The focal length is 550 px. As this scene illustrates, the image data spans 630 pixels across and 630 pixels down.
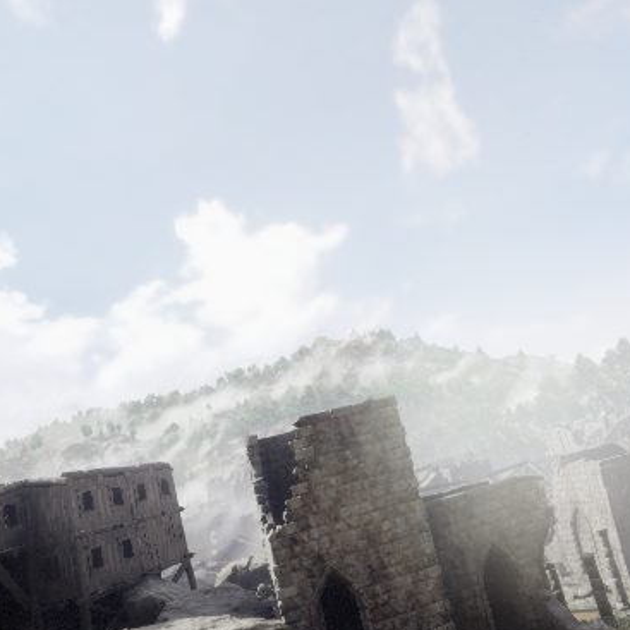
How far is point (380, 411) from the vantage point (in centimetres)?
2203

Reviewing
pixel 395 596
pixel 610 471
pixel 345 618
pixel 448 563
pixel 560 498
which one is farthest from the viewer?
pixel 560 498

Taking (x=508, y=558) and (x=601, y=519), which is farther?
(x=601, y=519)

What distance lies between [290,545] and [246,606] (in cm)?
566

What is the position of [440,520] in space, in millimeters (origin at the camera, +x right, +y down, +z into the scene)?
(5307, 8653, 22054)

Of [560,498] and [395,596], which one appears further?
[560,498]

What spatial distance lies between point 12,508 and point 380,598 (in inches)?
715

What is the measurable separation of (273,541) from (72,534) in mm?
11852

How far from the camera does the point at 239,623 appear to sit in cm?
1904

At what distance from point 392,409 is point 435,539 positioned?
221 inches

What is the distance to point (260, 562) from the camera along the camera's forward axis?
119 feet

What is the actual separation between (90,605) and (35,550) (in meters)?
3.63

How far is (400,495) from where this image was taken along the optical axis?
831 inches

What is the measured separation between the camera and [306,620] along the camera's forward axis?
19392 millimetres

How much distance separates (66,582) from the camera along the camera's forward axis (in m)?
26.4

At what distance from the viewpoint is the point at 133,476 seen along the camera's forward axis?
3257 cm

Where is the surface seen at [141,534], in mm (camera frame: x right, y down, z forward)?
(-9272, 12305, 31396)

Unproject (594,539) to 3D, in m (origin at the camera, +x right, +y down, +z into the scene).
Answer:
(17.36, 14.04, 31.65)

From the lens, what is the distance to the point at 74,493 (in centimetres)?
2802

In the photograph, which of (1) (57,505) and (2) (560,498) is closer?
(1) (57,505)

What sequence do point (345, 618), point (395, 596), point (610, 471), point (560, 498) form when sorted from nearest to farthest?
point (395, 596), point (345, 618), point (610, 471), point (560, 498)

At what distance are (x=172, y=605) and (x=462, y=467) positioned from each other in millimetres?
45921

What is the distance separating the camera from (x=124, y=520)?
100ft
